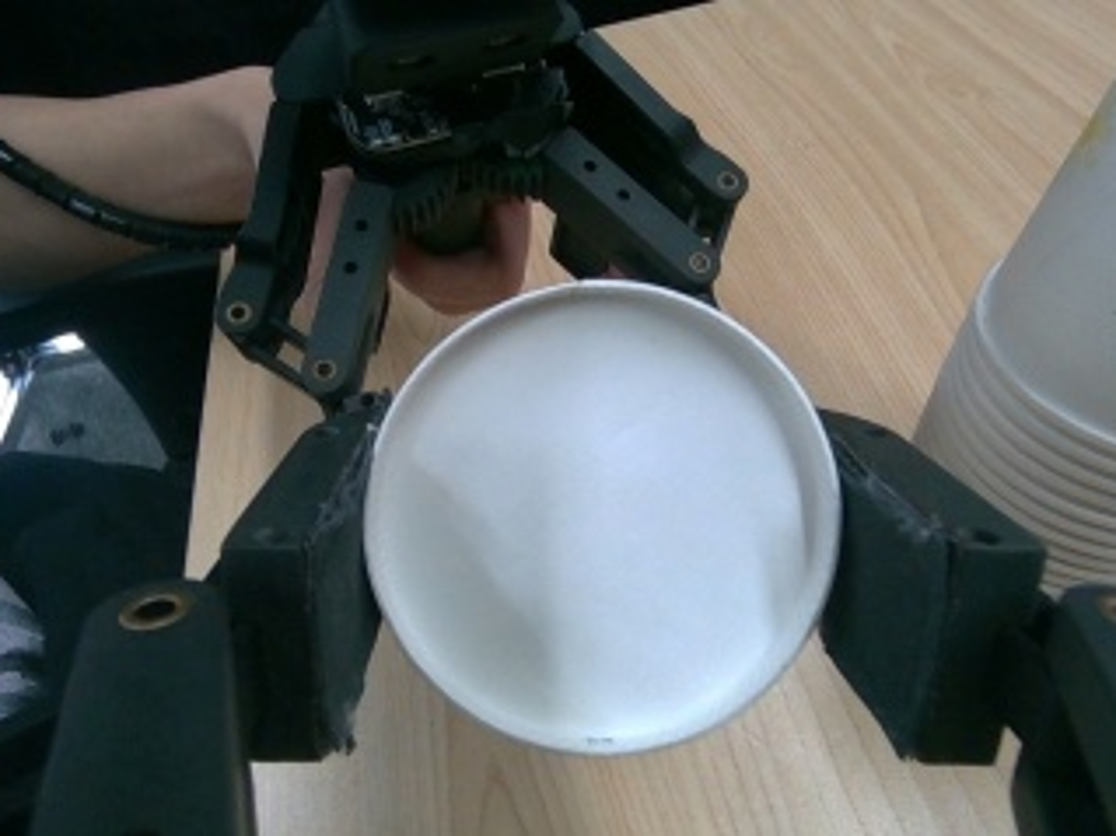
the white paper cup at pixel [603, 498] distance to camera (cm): 8.8
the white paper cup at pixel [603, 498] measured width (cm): 5.2
